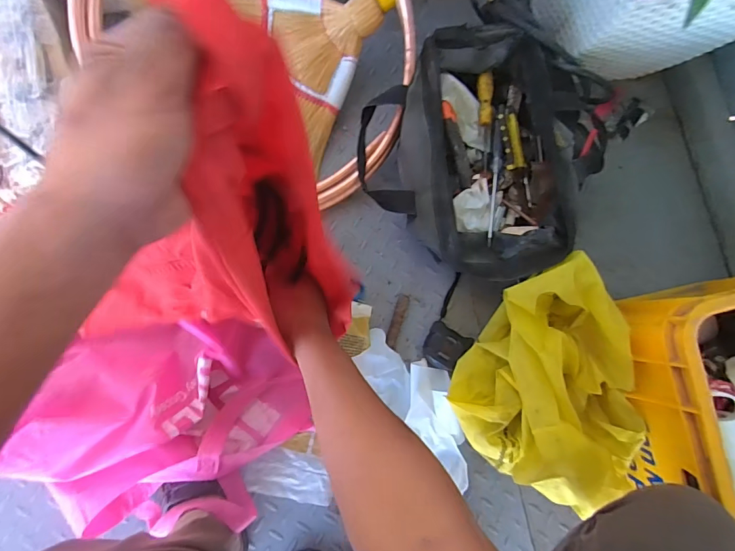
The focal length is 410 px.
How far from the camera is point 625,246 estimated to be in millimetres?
720

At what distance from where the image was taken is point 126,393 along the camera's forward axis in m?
0.518

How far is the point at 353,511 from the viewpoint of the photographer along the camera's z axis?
0.340m

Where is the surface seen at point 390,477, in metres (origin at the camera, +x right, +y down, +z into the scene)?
(0.019, 0.166, 0.339)

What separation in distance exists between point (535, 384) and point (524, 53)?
47.6 cm

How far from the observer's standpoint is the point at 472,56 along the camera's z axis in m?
0.618

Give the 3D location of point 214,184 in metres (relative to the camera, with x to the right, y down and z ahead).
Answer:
(-0.090, -0.054, 0.245)

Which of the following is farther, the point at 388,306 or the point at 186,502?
the point at 388,306

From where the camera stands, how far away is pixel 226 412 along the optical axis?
58.0 cm

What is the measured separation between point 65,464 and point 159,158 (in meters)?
0.472

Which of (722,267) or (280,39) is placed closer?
(280,39)

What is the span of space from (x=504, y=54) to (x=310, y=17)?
0.297 metres

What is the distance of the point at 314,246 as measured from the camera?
0.431m

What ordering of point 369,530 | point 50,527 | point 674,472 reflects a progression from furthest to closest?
1. point 50,527
2. point 674,472
3. point 369,530

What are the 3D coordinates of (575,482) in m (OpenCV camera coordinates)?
(0.267, 0.266, 0.532)

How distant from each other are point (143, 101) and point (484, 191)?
52.7 cm

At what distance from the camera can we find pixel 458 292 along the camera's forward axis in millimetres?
690

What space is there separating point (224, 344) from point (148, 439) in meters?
0.141

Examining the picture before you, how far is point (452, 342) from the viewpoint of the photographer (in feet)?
2.107

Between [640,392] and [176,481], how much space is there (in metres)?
0.610

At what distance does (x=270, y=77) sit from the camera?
0.229 metres

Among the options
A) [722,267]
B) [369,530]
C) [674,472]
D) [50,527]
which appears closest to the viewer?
[369,530]

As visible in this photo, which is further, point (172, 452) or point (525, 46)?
point (525, 46)
